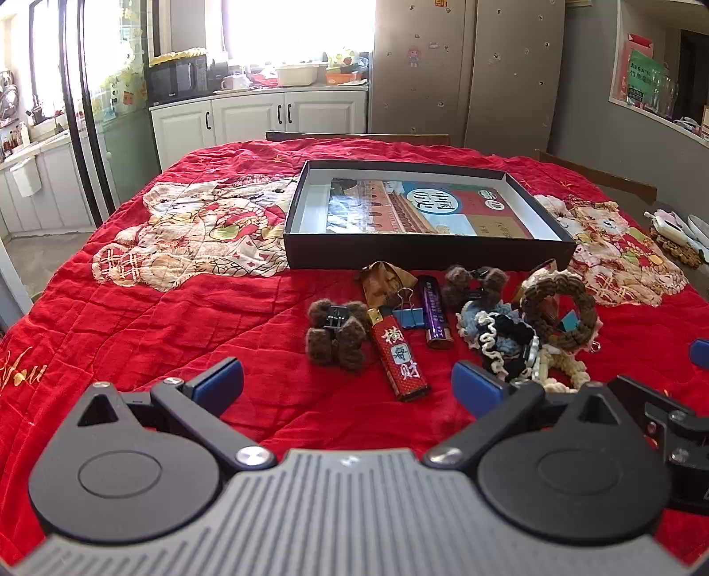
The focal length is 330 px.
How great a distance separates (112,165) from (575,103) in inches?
103.85

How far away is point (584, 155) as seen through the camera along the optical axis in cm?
116.0

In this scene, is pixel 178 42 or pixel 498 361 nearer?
pixel 498 361

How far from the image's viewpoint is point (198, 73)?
4.919 ft

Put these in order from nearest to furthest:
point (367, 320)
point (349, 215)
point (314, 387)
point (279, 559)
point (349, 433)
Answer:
point (279, 559) → point (349, 433) → point (314, 387) → point (367, 320) → point (349, 215)

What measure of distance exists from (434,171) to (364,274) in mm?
275

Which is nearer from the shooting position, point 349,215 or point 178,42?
point 349,215

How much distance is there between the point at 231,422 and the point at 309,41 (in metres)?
2.313

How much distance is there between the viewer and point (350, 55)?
1621 millimetres

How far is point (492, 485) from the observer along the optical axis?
0.049 meters

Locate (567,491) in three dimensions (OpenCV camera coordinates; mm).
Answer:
(40, 39, 42)

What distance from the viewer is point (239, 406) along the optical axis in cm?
20.4

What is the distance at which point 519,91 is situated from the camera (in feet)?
3.993

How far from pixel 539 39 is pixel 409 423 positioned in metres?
1.707

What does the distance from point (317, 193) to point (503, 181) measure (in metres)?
0.297

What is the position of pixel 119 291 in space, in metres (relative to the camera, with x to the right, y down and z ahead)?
(-0.249, 0.010, 0.292)

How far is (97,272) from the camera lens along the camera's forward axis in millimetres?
310

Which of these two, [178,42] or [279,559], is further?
[178,42]

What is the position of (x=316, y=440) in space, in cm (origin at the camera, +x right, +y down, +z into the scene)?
(-2.2, 9.9, 18.7)

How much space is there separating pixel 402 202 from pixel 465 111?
47.05 inches

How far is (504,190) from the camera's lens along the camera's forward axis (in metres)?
0.471

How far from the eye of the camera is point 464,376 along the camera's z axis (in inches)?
4.90

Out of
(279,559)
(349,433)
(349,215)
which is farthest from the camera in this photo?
(349,215)
